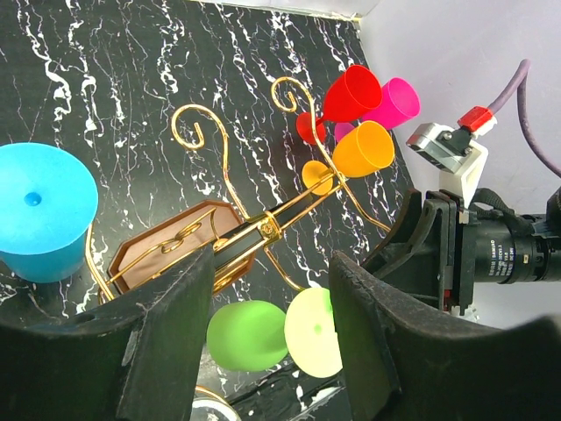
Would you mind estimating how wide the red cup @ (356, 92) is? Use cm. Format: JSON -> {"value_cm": 7.5}
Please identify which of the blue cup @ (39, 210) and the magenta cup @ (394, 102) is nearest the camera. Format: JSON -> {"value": "blue cup"}
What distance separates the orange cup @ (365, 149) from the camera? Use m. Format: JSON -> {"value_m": 0.595}
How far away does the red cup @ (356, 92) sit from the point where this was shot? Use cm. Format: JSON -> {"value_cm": 62.5}
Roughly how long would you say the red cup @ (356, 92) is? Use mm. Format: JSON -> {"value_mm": 112}
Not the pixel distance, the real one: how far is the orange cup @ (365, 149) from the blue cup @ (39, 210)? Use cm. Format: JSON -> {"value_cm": 49.7}
